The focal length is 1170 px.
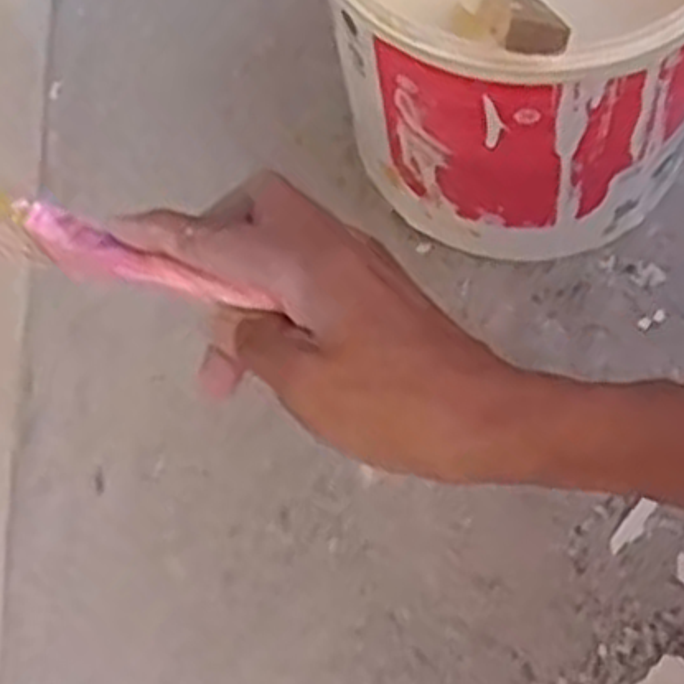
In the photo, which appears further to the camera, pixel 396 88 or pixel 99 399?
pixel 99 399

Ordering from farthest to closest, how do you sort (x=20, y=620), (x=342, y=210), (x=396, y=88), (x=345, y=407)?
(x=342, y=210)
(x=20, y=620)
(x=396, y=88)
(x=345, y=407)

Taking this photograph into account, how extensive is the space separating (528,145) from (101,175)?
252mm

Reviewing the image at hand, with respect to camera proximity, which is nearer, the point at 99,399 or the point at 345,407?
the point at 345,407

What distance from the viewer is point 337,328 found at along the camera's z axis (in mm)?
380

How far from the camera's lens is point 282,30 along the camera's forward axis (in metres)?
0.64

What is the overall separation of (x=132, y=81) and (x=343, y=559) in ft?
0.92

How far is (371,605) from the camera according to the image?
536 mm

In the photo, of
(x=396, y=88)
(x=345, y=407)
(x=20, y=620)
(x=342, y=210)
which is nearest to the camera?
(x=345, y=407)

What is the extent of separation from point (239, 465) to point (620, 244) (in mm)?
212

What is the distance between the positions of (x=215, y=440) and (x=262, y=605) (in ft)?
0.26

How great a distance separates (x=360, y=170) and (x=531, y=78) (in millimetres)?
194

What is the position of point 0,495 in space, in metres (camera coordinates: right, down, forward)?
(-0.153, 0.068, 0.557)

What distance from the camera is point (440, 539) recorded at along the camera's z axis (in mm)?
548

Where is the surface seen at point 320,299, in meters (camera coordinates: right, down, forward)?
(-0.007, -0.014, 0.383)

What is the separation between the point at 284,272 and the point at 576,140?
0.14 m

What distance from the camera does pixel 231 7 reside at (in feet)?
2.13

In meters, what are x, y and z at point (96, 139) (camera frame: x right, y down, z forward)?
(-0.128, -0.107, 0.626)

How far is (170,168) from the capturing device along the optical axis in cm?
61.7

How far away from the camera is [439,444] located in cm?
38.0

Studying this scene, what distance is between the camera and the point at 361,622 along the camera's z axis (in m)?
0.53

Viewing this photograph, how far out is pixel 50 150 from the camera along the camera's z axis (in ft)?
2.04
